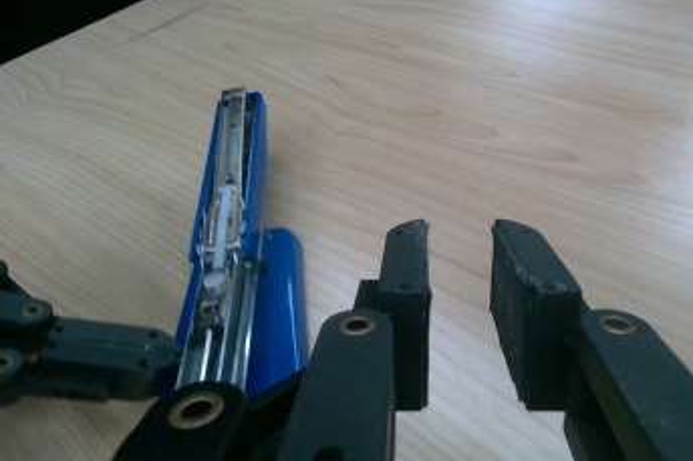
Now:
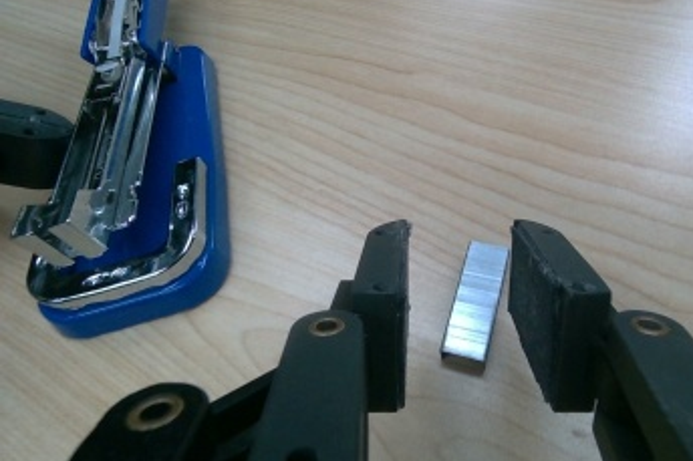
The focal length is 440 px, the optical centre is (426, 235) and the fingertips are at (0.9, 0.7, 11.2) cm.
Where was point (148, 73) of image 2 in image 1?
[246, 270]
